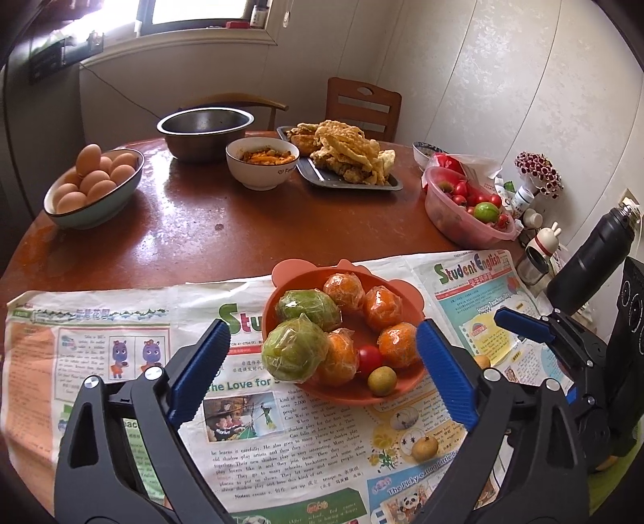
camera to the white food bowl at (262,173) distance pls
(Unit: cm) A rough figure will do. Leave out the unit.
33

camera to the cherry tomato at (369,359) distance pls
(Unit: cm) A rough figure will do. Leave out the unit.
19

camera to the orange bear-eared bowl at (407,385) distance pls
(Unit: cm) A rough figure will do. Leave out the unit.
18

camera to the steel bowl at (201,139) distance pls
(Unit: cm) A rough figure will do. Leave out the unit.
33

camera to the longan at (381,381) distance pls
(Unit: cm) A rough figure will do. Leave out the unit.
17

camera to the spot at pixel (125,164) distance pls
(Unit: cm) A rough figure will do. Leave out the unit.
26

